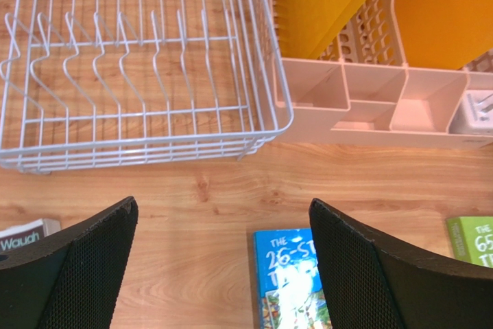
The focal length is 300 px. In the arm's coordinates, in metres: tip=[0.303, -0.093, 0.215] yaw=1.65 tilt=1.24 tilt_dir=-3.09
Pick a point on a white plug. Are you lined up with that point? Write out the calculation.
White plug: at (483, 118)
Where the gripper would land, going straight down: (205, 247)
Offset right in the image ≈ 0.342 m
Offset up in the image ≈ 0.157 m
Image right, in the arm's axes = (cos(yaw), sin(yaw)) = (cos(1.65), sin(1.65)) = (-0.079, 0.997)
Image up, in the arm's axes = (-sin(yaw), cos(yaw)) = (-0.997, -0.079)
Move = offset right * image right + offset up * image up = 0.342 * (-0.079, 0.997) + 0.157 * (-0.997, -0.079) = (-0.184, 0.329) m
Target = tip + move = (0.303, -0.093) + (-0.184, 0.329) = (0.119, 0.236) m
Distance to move = sqrt((-0.184)^2 + 0.329^2) = 0.377 m
Lined up (within 0.02 m)? 0.377 >= 0.02, so no
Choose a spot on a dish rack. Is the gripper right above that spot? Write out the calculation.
Dish rack: at (105, 84)
Where the gripper would land, going straight down: (205, 247)
Offset right in the image ≈ -0.143 m
Offset up in the image ≈ 0.209 m
Image right, in the arm's axes = (cos(yaw), sin(yaw)) = (cos(1.65), sin(1.65)) = (-0.079, 0.997)
Image up, in the arm's axes = (-sin(yaw), cos(yaw)) = (-0.997, -0.079)
Move = offset right * image right + offset up * image up = -0.143 * (-0.079, 0.997) + 0.209 * (-0.997, -0.079) = (-0.197, -0.159) m
Target = tip + move = (0.303, -0.093) + (-0.197, -0.159) = (0.106, -0.252) m
Distance to move = sqrt((-0.197)^2 + (-0.159)^2) = 0.253 m
Lined up (within 0.02 m)? 0.253 >= 0.02, so no
